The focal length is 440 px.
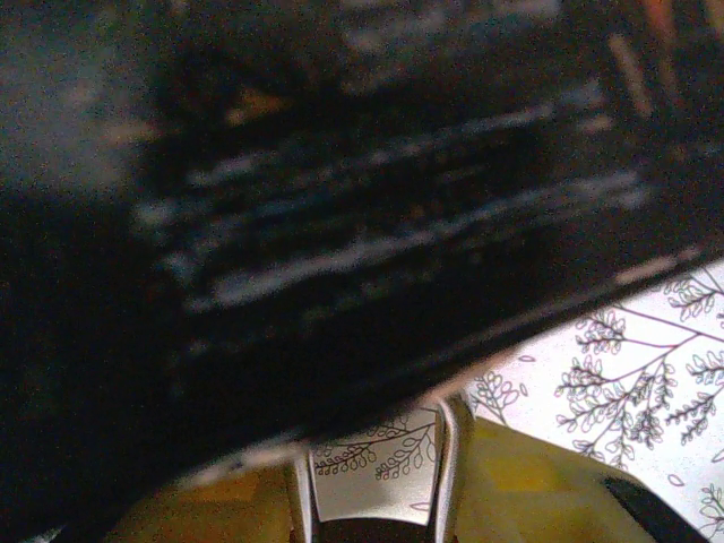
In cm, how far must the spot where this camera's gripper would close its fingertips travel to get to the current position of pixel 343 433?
1.2

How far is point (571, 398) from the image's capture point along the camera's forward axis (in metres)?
0.118

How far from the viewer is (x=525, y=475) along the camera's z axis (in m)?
0.072

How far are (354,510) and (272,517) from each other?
5.4 cm

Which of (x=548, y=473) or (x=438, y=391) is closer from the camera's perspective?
(x=548, y=473)

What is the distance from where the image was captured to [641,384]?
0.122m

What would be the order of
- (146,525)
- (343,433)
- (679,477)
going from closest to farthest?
(146,525)
(343,433)
(679,477)

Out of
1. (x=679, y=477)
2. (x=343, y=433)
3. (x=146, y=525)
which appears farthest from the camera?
(x=679, y=477)

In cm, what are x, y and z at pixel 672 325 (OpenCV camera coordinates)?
(8.8, 1.5, 12.5)

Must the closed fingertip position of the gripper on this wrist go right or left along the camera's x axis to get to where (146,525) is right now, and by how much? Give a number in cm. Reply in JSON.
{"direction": "left", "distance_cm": 3.0}

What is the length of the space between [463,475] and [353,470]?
4.7 centimetres

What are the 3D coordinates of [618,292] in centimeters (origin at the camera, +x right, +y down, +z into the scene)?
(7.0, 0.6, 12.1)

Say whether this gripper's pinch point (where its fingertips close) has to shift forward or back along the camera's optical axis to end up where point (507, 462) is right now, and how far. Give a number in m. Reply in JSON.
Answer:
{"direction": "back", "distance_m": 0.023}

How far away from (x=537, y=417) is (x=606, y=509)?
6.1 cm

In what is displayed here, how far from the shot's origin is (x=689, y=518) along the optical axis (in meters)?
0.124

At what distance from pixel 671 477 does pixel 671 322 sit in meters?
0.044

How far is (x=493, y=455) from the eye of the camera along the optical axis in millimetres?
72

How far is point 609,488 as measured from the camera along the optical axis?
61 millimetres

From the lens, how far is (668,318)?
0.125 metres

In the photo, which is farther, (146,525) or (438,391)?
(438,391)

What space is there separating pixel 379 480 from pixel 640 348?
3.19 inches

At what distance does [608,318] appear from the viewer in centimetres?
12.1

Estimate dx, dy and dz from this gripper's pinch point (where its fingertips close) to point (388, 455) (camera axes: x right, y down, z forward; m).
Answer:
(0.004, 0.010, 0.014)

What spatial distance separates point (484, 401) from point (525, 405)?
0.038 ft

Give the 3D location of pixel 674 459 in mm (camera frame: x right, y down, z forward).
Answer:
(87, 53, 123)

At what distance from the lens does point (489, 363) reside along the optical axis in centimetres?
11.3
